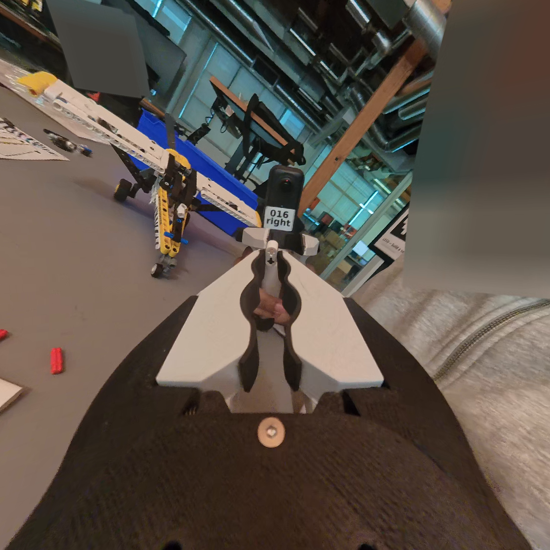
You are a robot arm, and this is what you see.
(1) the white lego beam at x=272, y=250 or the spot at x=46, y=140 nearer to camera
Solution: The white lego beam at x=272, y=250.
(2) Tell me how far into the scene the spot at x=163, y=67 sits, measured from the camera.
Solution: 476.4 cm.
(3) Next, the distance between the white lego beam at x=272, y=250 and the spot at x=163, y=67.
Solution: 670.2 cm.
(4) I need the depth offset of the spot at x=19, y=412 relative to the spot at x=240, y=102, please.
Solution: -139.5 cm.
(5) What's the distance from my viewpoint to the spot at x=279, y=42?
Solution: 424.1 cm.
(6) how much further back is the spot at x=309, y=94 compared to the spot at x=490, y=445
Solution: 454.7 cm.
